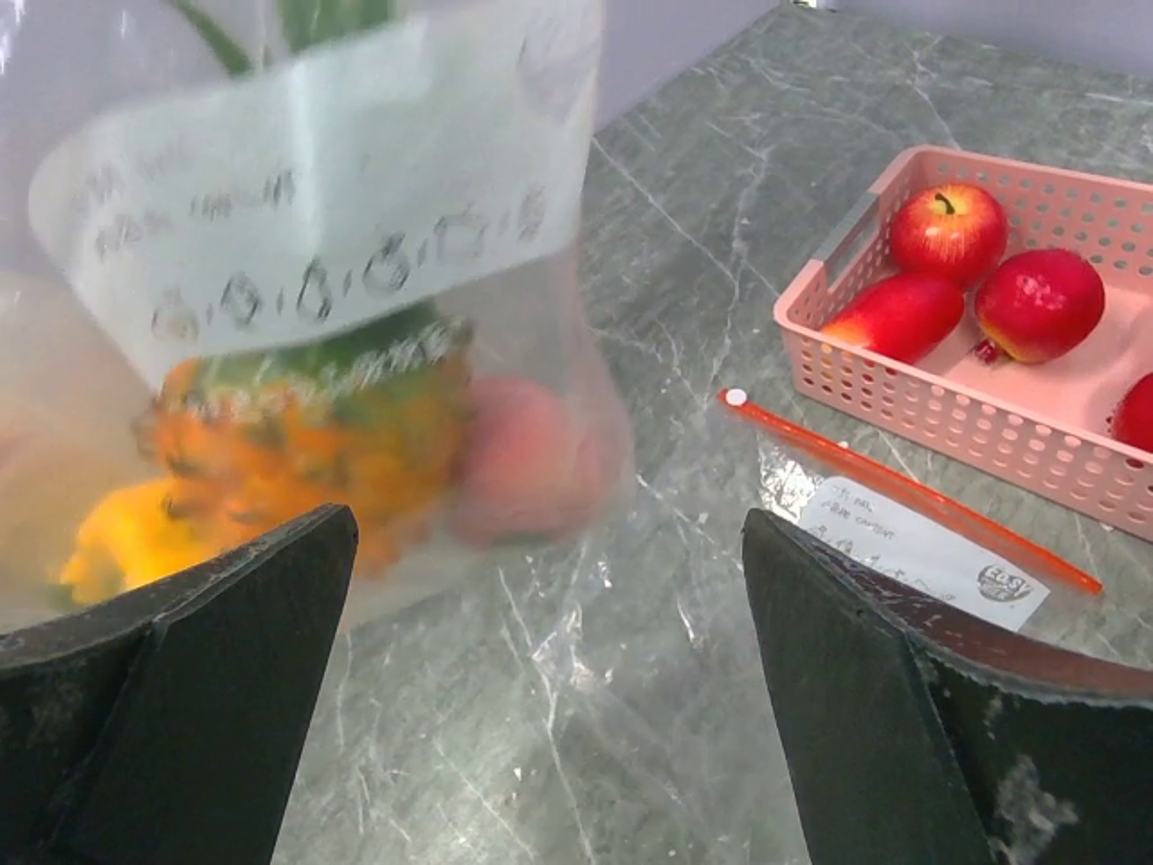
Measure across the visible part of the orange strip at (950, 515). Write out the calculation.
Physical size ≈ 27.1 cm
Edges: (720, 393), (1098, 594)
Apparent size = √((1098 - 720)² + (594 - 393)²) = 428 px
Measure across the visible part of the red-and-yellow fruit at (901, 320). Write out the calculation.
Physical size ≈ 6.2 cm
Edges: (868, 286), (929, 350)
Apparent size = √((929 - 868)² + (350 - 286)²) = 88 px
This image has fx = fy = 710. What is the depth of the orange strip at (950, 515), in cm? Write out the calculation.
Distance = focal length · physical size / apparent size = 710 · 27.1 / 428 = 45.0 cm
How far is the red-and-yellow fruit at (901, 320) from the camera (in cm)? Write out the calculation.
Distance = focal length · physical size / apparent size = 710 · 6.2 / 88 = 50.0 cm
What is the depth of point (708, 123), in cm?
77.2
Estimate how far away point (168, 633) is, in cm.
8.3
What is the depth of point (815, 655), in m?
0.105
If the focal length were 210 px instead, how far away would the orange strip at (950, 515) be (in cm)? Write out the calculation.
Distance = focal length · physical size / apparent size = 210 · 27.1 / 428 = 13.3 cm
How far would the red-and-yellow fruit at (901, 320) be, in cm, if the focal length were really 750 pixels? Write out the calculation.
Distance = focal length · physical size / apparent size = 750 · 6.2 / 88 = 52.8 cm
